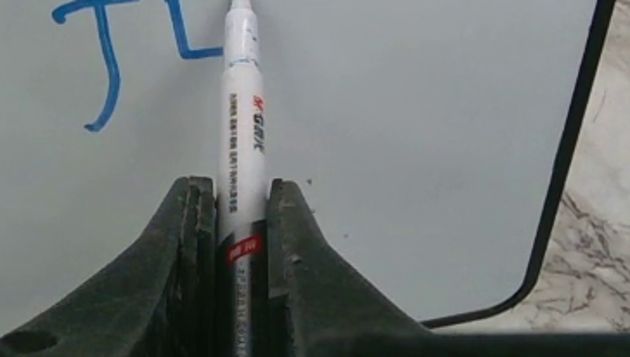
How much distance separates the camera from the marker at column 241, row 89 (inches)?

5.8 in

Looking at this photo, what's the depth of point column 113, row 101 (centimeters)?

20.4 cm

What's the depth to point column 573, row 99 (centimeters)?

24.2 cm

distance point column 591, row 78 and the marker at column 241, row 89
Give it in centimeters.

13.5 cm

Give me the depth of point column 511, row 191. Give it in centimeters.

26.7 cm

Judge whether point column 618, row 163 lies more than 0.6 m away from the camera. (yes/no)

No

